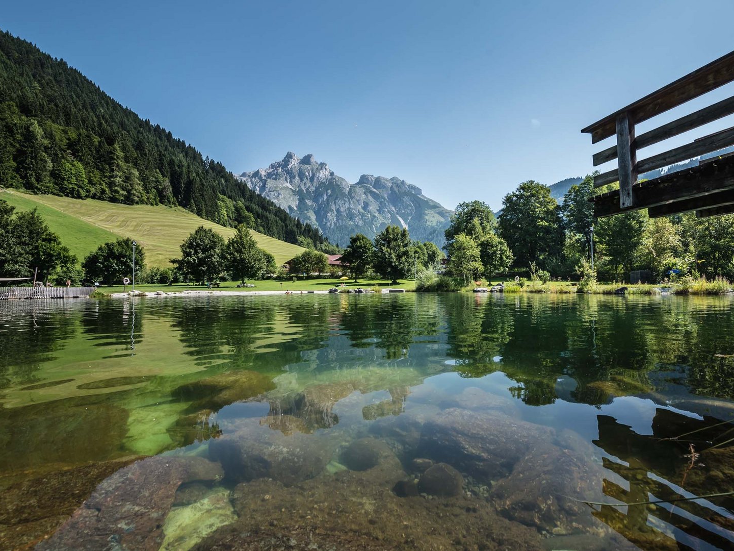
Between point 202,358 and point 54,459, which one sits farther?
point 202,358

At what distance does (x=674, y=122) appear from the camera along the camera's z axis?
6316mm

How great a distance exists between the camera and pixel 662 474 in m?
2.93

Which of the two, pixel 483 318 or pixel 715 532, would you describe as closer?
pixel 715 532

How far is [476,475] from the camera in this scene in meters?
3.28

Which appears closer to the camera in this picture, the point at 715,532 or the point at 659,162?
the point at 715,532

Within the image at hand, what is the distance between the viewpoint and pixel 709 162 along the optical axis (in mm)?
5963

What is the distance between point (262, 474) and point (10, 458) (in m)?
2.41

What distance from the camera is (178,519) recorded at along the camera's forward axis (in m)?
3.01

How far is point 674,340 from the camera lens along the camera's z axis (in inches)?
324

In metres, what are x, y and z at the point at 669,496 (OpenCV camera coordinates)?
(2.20, 1.60, 2.64)

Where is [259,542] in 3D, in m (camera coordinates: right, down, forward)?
(-0.69, 1.75, 2.68)

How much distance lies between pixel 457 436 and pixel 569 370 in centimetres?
308

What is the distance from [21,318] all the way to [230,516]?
21.4m

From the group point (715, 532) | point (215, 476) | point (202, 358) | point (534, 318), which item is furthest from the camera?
point (534, 318)

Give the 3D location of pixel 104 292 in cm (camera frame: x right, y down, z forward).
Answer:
(-3184, 205, 5231)

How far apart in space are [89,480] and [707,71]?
31.2 feet

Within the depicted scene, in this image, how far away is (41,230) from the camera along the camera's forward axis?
59.3 meters

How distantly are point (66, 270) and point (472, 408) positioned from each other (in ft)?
237

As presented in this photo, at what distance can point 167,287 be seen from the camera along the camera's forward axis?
62.4m

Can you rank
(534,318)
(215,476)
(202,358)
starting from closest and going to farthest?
(215,476) → (202,358) → (534,318)

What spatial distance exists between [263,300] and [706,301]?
31.4 metres

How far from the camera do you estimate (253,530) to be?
2806mm
